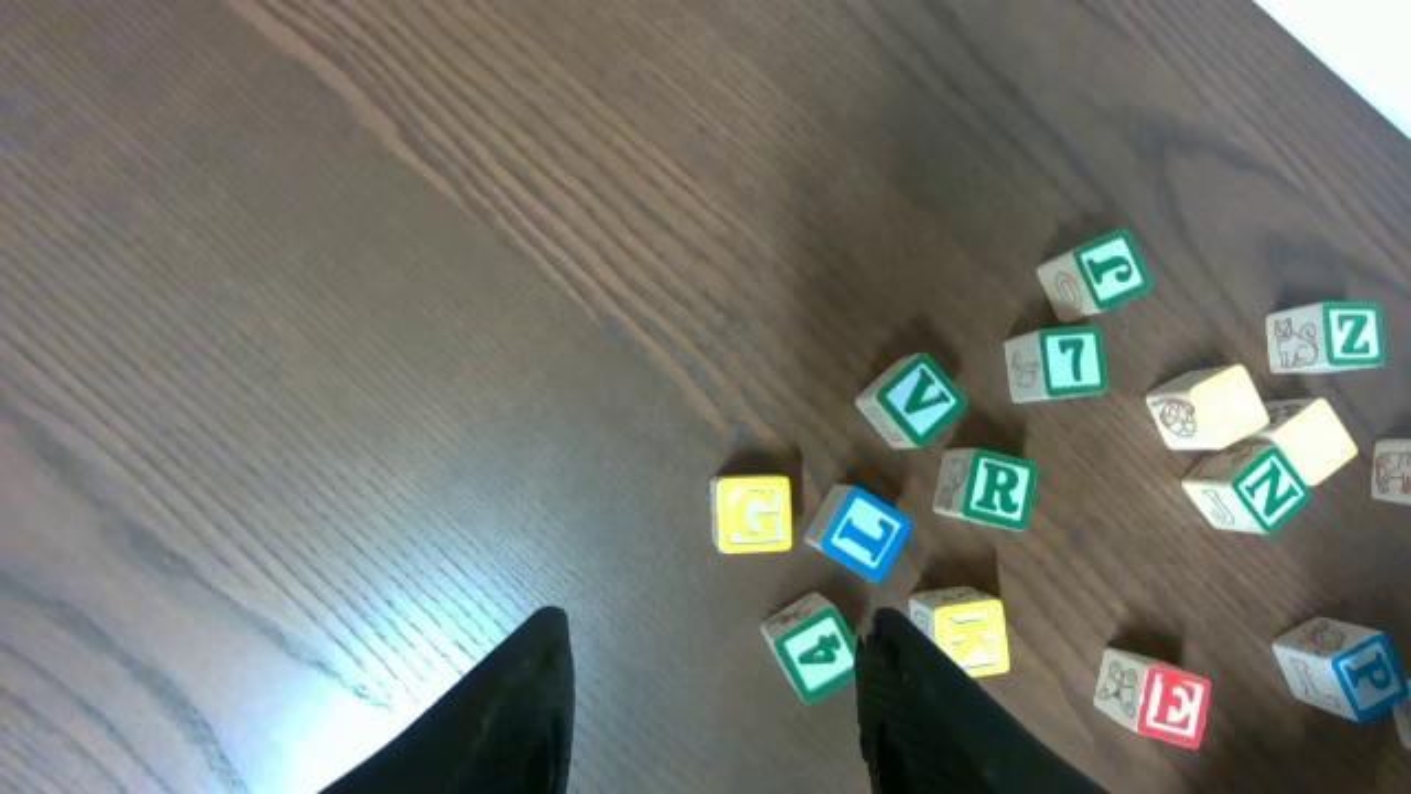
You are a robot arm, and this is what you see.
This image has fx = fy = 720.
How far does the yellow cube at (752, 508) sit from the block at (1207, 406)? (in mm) I'd say 208 mm.
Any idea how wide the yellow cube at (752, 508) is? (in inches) About 1.2 in, judging by the image.
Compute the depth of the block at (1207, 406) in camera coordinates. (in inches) 12.4 in from the camera.
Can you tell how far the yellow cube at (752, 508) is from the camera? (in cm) About 29.1 cm.
